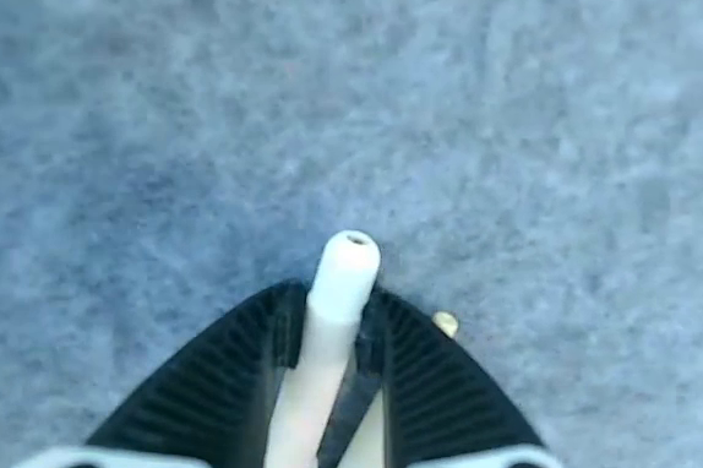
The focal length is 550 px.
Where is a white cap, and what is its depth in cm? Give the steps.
Position in the image: (349, 262)
Edges: (330, 321), (360, 232)
Apparent size = sqrt((360 - 330)^2 + (321 - 232)^2) = 94 px
Real size: about 2.0 cm
Depth = focal length * real size / apparent size = 550 * 2.0 / 94 = 11.7 cm
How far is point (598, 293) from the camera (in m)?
0.127
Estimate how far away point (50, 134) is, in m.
0.114
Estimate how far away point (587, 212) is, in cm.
11.8
